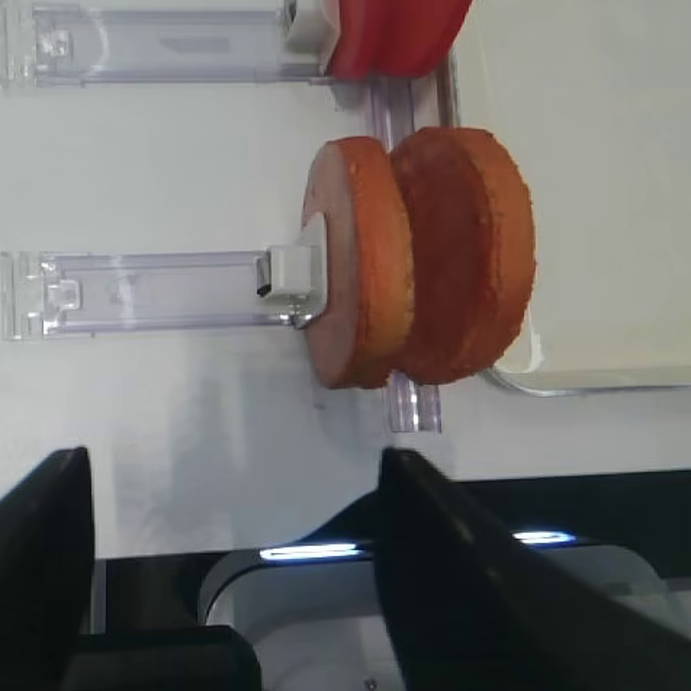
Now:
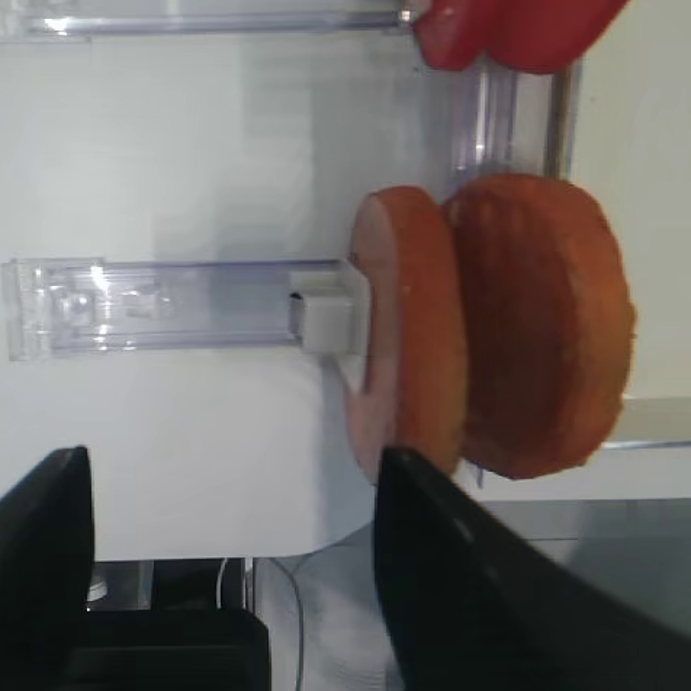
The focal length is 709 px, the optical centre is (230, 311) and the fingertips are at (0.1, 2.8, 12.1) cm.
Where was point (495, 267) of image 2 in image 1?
[426, 199]
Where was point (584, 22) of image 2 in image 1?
[447, 16]
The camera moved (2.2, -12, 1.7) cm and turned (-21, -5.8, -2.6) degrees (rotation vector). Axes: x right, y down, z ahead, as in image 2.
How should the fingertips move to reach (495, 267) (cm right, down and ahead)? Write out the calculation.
Same point in image 1: (426, 199)
Lens distortion: small
Without the rotation = (426, 199) rotated by (21, 5.8, 2.6) degrees = (553, -95)
Shift in y = -95 - 267 = -362 px
Pixels from centre = -95 - 311 = -406 px
Depth = (focal length * move down - pixels from centre * move ahead) / shift = (709 * (-12) - (-406) * 1.7) / (-362) = (-8508 - (-690.2)) / (-362) = -7817.8 / (-362) = 21.6 cm
Right of the camera = (x - centre x) * depth / focal length = (495 - 230) * 21.6 / 709 = 8.1 cm
Down from the camera = (y - centre y) * depth / focal length = (267 - 311) * 21.6 / 709 = -1.3 cm
Offset = (right, down, depth) - fingertips = (8.1, -1.3, 21.6) - (0.1, 2.8, 12.1) = (8.0, -4.1, 9.5) cm
Between the fingers? no
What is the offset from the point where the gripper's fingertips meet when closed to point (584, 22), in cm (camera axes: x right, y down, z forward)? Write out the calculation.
Same point in image 1: (447, 16)
Lens distortion: small
Without the rotation = (447, 16) rotated by (21, 5.8, 2.6) degrees = (628, -373)
Shift in y = -373 - 22 = -395 px
Pixels from centre = -373 - 311 = -684 px
Depth = (focal length * move down - pixels from centre * move ahead) / shift = (709 * (-12) - (-684) * 1.7) / (-395) = (-8508 - (-1162.8)) / (-395) = -7345.2 / (-395) = 18.6 cm
Right of the camera = (x - centre x) * depth / focal length = (584 - 230) * 18.6 / 709 = 9.3 cm
Down from the camera = (y - centre y) * depth / focal length = (22 - 311) * 18.6 / 709 = -7.6 cm
Offset = (right, down, depth) - fingertips = (9.3, -7.6, 18.6) - (0.1, 2.8, 12.1) = (9.2, -10.4, 6.5) cm
Between the fingers? no
